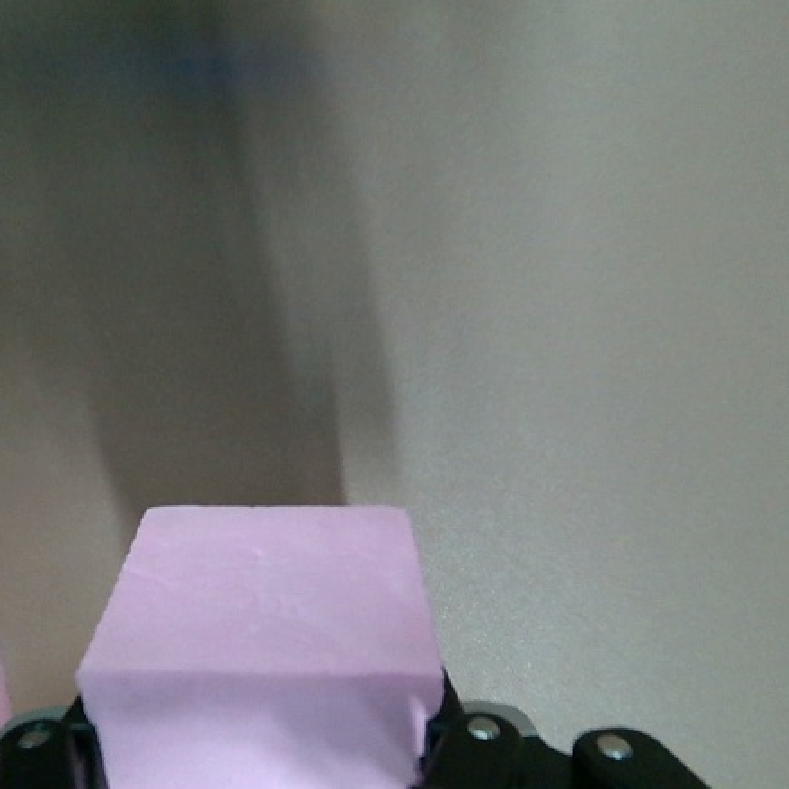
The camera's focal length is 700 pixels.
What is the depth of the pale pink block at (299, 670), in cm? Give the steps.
Physical size ≈ 6.1 cm
Endpoints: (79, 670), (441, 670)
Size in pixels = 441 - 79 = 362 px
Distance = focal length × physical size / size in pixels = 700 × 6.1 / 362 = 11.8 cm
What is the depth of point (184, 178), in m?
0.225
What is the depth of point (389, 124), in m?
0.224
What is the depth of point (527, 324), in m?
0.229
